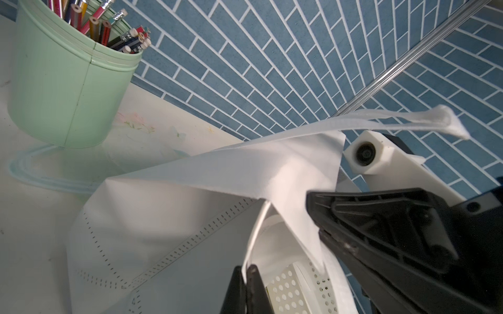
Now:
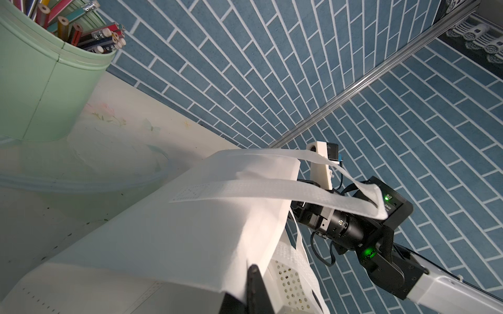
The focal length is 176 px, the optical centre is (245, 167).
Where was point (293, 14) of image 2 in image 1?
[313, 4]
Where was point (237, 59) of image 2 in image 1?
[257, 59]
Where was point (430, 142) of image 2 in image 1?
[493, 123]
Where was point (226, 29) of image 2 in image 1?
[245, 30]
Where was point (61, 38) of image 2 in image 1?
[92, 38]
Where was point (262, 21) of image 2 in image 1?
[281, 16]
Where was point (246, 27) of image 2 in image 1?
[265, 25]
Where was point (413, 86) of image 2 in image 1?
[461, 62]
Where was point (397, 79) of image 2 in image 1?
[439, 58]
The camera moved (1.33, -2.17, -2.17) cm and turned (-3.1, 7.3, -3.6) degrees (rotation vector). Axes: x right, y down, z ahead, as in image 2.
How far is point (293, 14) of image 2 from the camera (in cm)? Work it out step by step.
In image 1: (313, 4)
Lens distortion: small, but non-square pixels can throw off triangulation
Depth ≈ 46.7 cm
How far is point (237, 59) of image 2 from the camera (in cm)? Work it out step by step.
In image 1: (257, 59)
Lens distortion: small, but non-square pixels can throw off triangulation
Depth ≈ 51.2 cm
